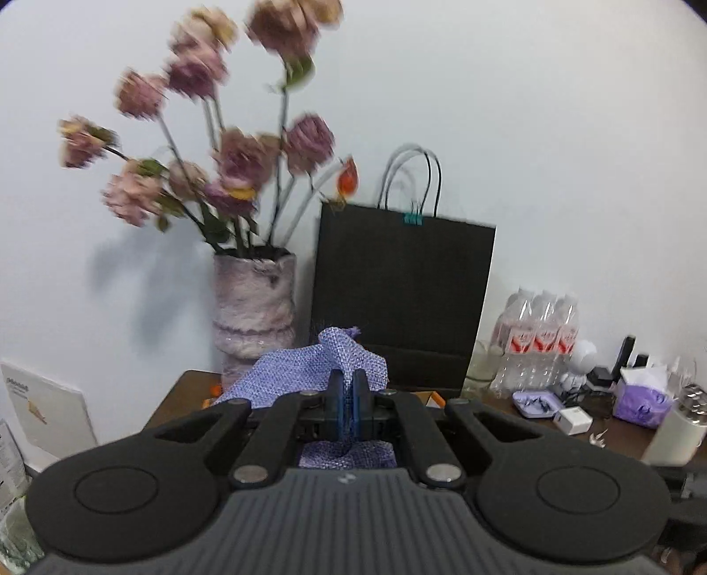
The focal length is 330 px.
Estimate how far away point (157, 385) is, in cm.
61.0
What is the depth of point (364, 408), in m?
0.104
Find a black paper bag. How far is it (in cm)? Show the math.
Position in the image: (406, 278)
Endpoints: (313, 288), (481, 311)
Size in the image = √((481 − 313)² + (311 − 288)²) = 170 px
Real size ≈ 25.1 cm
Depth = focal length × real size / size in the image = 330 × 25.1 / 170 = 48.7 cm
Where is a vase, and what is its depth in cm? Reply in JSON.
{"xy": [254, 322], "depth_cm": 45.0}
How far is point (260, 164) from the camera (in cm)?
32.2
